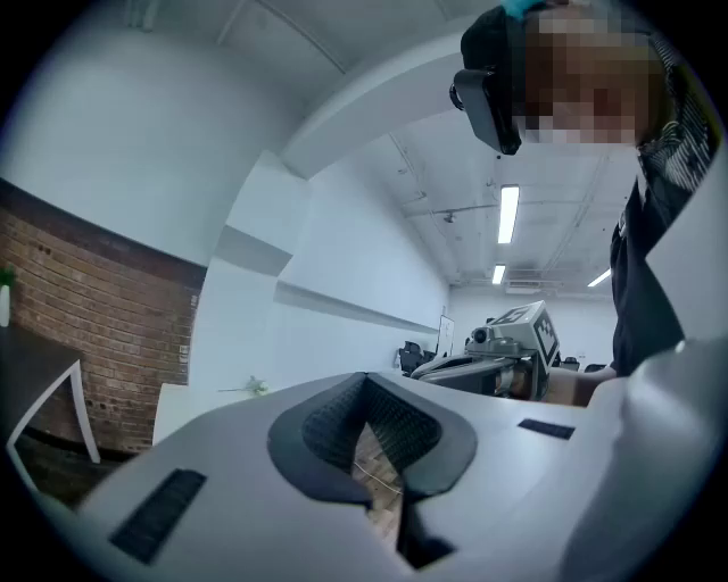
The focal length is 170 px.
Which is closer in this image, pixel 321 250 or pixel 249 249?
pixel 249 249

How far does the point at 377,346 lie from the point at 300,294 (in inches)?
51.04

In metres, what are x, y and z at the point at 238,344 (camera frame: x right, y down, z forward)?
(-0.676, 0.294, 0.790)

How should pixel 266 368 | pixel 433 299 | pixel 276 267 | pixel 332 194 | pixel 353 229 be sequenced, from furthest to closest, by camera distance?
1. pixel 433 299
2. pixel 353 229
3. pixel 332 194
4. pixel 266 368
5. pixel 276 267

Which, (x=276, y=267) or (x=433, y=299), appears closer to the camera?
(x=276, y=267)

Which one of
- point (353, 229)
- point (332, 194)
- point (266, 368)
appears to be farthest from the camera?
point (353, 229)

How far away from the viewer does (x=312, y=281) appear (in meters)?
1.215

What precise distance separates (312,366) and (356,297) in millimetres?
741

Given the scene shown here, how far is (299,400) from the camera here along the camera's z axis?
6.8 cm

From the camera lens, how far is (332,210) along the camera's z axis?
135.2 centimetres

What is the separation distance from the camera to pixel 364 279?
1708 millimetres

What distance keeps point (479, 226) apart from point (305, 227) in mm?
2896

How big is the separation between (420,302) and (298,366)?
2326 mm

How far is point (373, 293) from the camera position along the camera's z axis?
183.3 centimetres

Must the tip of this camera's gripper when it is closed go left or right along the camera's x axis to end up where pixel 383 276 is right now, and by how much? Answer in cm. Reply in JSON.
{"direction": "right", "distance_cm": 22.8}

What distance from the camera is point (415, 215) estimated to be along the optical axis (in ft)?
7.737

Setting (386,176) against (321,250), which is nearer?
(321,250)

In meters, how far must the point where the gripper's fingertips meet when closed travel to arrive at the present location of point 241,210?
0.923

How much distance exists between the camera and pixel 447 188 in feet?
6.441

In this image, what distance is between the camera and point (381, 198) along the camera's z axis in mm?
1952

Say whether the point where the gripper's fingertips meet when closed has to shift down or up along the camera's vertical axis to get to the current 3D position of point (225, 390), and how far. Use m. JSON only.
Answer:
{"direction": "down", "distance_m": 0.493}

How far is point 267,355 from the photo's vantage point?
42.58 inches

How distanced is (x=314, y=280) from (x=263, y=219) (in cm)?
56.2

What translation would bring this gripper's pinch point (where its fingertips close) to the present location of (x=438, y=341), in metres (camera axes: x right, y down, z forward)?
(1.392, 0.903, 2.903)

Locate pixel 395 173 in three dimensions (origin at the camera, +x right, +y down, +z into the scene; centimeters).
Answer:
(37.2, -138.5, 178.6)

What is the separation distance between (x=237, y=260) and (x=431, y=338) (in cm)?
419.1

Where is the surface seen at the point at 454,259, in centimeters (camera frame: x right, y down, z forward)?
(200.7, -68.7, 353.0)
